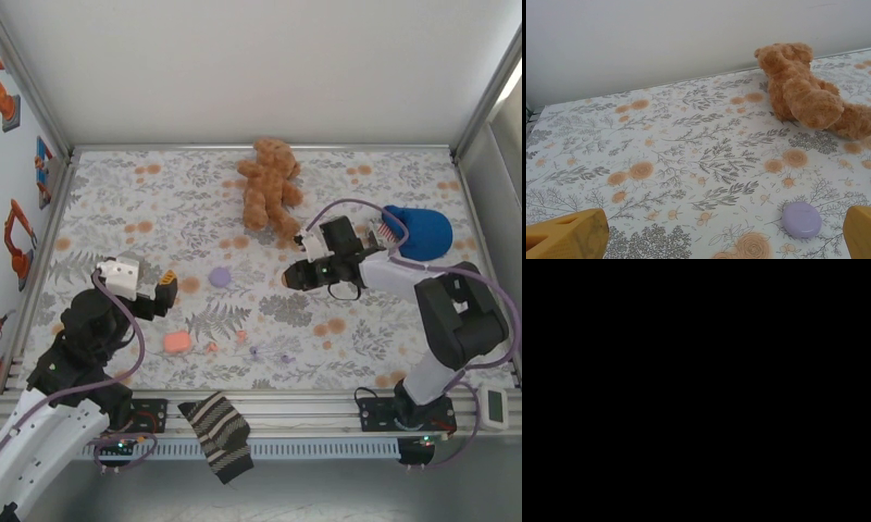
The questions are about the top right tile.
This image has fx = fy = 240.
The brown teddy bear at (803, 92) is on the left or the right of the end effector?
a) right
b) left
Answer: a
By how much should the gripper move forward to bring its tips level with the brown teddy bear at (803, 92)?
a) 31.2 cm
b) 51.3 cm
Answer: a
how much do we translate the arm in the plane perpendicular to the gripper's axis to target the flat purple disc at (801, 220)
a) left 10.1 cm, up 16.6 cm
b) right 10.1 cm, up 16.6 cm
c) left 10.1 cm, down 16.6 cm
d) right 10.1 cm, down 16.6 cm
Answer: d
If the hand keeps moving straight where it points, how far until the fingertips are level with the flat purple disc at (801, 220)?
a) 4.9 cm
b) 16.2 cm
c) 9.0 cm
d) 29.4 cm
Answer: b
